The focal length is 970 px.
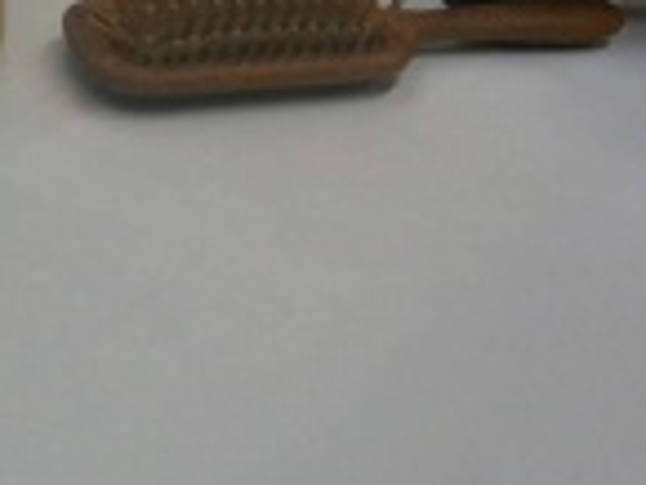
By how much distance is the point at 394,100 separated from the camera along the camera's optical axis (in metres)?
0.38

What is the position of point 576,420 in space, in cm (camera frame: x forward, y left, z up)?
(24.1, -5.8, -4.1)

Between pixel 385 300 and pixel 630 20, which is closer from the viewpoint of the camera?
pixel 385 300

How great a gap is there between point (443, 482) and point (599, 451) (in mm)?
40

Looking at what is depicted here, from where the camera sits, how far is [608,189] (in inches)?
13.28

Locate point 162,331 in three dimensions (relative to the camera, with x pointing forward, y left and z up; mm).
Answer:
(243, 41, -23)

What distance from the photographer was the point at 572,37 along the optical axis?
436 millimetres

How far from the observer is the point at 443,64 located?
0.41 metres

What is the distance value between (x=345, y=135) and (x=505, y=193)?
0.06m

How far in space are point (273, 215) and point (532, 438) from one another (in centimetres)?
10.3

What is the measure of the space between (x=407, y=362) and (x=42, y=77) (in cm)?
18.8

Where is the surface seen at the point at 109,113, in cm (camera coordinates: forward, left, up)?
(33.8, 7.7, 4.6)

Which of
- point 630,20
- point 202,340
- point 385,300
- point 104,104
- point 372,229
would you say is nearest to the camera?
point 202,340

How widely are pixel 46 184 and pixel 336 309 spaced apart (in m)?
0.10

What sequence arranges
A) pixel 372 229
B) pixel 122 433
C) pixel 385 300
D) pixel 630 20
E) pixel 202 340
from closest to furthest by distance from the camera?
pixel 122 433 < pixel 202 340 < pixel 385 300 < pixel 372 229 < pixel 630 20

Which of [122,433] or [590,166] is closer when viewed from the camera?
[122,433]

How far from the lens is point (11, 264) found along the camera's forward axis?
0.840 feet

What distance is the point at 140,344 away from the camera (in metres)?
0.24

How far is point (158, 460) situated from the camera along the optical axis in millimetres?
208

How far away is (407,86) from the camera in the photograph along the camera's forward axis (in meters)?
0.39

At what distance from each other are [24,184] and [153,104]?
7.1cm

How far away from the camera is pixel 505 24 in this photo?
42.1cm

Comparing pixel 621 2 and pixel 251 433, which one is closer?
pixel 251 433
